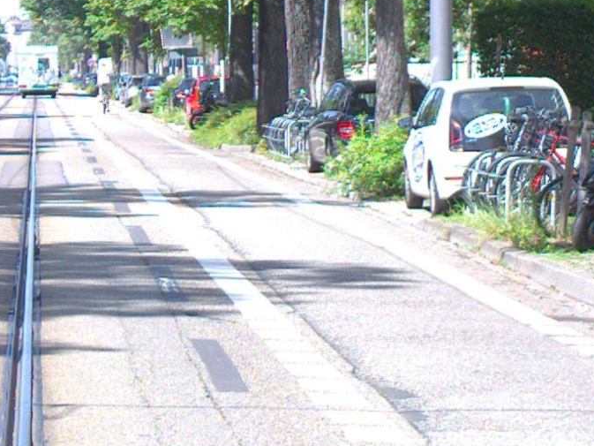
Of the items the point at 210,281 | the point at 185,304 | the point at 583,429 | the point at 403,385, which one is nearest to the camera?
the point at 583,429

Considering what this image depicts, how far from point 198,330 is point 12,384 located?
3465 mm

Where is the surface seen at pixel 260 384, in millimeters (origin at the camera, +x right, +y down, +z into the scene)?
(-181, 787, 14922)

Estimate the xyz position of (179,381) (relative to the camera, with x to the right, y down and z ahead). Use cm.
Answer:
(-59, 79, 1525)

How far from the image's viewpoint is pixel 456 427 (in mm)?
13393

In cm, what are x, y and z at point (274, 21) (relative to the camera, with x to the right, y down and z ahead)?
(-53, -483, 7316)

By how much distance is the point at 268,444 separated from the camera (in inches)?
491

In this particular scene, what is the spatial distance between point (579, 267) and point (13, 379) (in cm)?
886

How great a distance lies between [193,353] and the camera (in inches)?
650

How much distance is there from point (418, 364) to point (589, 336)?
242cm

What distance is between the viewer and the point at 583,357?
17.1 meters

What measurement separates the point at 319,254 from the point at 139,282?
392 centimetres

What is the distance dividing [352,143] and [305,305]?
24.7 meters

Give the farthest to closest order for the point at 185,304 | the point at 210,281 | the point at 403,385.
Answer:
1. the point at 210,281
2. the point at 185,304
3. the point at 403,385

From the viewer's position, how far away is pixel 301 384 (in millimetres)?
15050

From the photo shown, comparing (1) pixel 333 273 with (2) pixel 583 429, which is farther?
(1) pixel 333 273

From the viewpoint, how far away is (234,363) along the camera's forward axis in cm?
1598

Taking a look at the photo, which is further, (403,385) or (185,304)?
(185,304)

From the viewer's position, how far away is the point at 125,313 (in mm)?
19007

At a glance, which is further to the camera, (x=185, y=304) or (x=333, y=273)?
(x=333, y=273)

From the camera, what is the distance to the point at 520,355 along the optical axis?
55.3 ft

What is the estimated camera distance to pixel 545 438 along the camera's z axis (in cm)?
1298

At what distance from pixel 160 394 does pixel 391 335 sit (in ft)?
12.6
